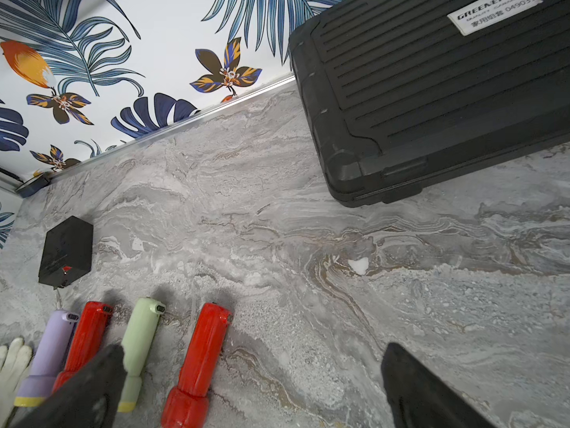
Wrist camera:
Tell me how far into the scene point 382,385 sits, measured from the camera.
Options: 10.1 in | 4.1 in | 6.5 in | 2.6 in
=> 10.1 in
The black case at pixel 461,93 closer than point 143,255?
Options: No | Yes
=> Yes
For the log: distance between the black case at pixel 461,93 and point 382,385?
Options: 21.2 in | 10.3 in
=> 10.3 in
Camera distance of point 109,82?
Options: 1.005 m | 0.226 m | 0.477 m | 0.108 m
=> 0.477 m
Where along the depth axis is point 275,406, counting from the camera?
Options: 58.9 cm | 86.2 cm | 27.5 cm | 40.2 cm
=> 27.5 cm
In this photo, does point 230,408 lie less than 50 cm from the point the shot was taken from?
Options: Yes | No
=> Yes
